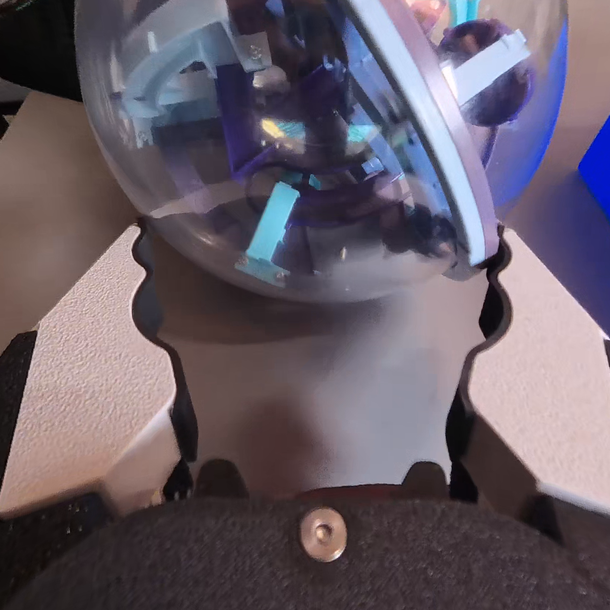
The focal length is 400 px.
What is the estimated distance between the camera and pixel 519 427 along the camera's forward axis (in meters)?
0.07

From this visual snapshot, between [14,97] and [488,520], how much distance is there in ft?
1.52

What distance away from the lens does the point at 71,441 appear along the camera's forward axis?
0.07 m

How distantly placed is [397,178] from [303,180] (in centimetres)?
2.4

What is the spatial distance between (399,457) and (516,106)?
129 mm

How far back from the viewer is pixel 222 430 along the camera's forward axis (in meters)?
0.17

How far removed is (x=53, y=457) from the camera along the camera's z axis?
0.221 feet

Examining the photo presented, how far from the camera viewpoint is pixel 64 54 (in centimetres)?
24.2

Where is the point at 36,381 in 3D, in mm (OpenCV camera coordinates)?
(-48, 13, 78)

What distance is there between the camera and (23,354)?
0.08m

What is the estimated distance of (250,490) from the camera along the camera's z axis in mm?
157

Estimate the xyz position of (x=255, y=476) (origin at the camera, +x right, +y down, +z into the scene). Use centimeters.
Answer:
(-1.7, 6.1, 15.9)

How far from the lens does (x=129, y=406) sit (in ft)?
0.24

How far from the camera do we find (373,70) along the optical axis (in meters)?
0.08

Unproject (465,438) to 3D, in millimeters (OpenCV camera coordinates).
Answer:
(30, 23, 76)

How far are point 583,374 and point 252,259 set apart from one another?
8.5 cm

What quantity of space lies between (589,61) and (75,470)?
41.3 centimetres
